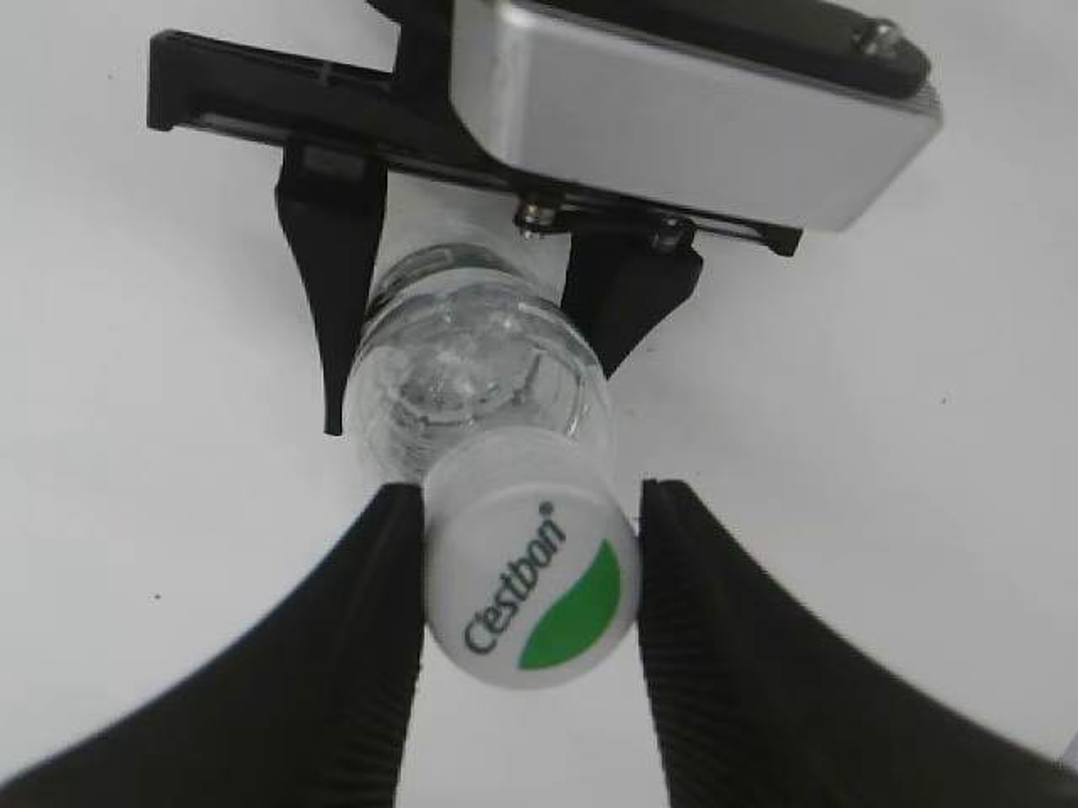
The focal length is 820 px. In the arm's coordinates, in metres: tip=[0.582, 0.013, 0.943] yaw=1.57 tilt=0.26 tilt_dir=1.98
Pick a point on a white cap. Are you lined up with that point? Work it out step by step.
White cap: pixel (531, 573)
Going straight down, the gripper lands at: (535, 546)
Gap right in the image ~ -0.003 m
Gap up in the image ~ 0.002 m
Image right, in the arm's axes = (cos(yaw), sin(yaw)) = (cos(1.57), sin(1.57)) = (0.001, 1.000)
Image up, in the arm's axes = (-sin(yaw), cos(yaw)) = (-1.000, 0.001)
Move = gap right * image right + gap up * image up = -0.003 * (0.001, 1.000) + 0.002 * (-1.000, 0.001) = (-0.002, -0.003) m
Target = tip + move = (0.582, 0.013) + (-0.002, -0.003) = (0.580, 0.010) m
Length of the move = sqrt((-0.002)**2 + (-0.003)**2) = 0.004 m
Lined up (within 0.02 m)? 0.004 < 0.02, so yes
